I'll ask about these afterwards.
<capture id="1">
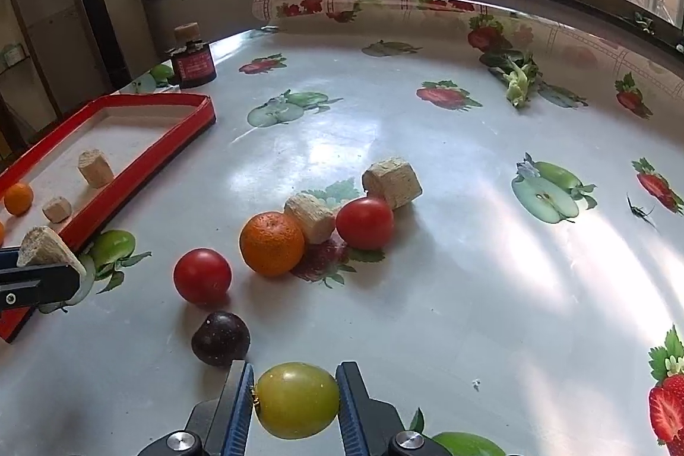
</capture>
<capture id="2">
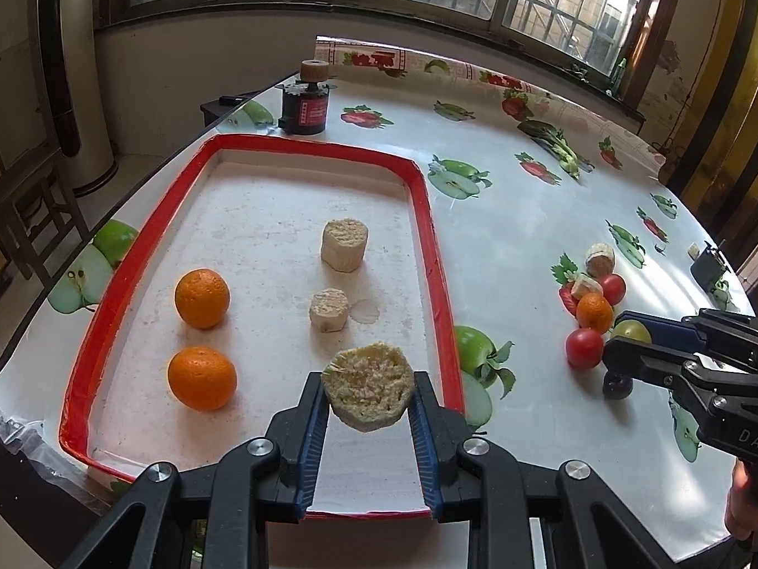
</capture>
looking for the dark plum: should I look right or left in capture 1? left
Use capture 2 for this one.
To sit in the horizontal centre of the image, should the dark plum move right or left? left
